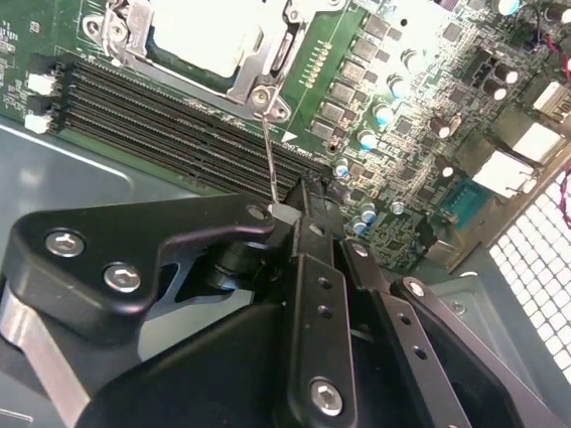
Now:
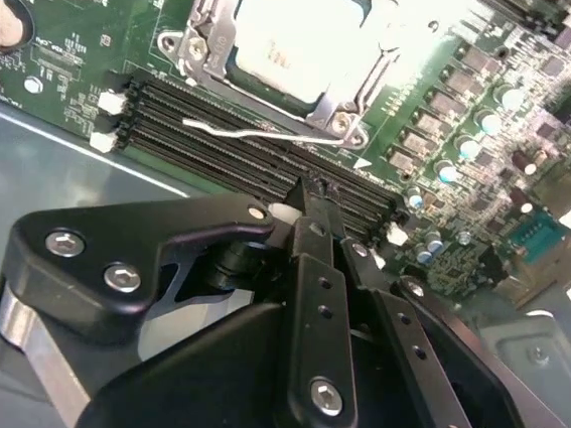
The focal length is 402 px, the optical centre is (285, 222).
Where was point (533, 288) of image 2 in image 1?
[462, 251]
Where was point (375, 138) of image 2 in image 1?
[297, 111]
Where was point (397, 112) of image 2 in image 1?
[314, 84]
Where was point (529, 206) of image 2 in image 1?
[449, 170]
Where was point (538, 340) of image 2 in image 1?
[458, 295]
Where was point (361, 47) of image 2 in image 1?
[268, 21]
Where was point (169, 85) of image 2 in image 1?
[99, 67]
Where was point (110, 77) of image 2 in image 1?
[35, 58]
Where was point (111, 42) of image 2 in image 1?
[40, 29]
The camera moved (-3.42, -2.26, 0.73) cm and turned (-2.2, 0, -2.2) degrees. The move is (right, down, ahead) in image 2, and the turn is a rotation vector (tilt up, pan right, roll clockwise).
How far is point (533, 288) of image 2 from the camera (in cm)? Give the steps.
In image 1: (462, 251)
Lens distortion: small
With the camera's turn undone = (462, 251) rotated by (2.2, 0, 2.2) degrees = (461, 242)
Disparity in x = 461 - 533 = -72 px
Pixels from centre = 461 - 285 = 176 px
Depth = (focal length · move right - pixels from centre · move ahead) / disparity = (402 · (-3.42) - 176 · 0.73) / (-72) = (-1374.84 - 128.48) / (-72) = -1503.32 / (-72) = 20.9 cm
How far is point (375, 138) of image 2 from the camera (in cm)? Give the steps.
In image 1: (297, 111)
Lens distortion: small
With the camera's turn undone = (297, 111) rotated by (2.2, 0, 2.2) degrees = (302, 95)
Disparity in x = 302 - 375 = -73 px
Pixels from centre = 302 - 285 = 17 px
Depth = (focal length · move right - pixels from centre · move ahead) / disparity = (402 · (-3.42) - 17 · 0.73) / (-73) = (-1374.84 - 12.41) / (-73) = -1387.25 / (-73) = 19.0 cm
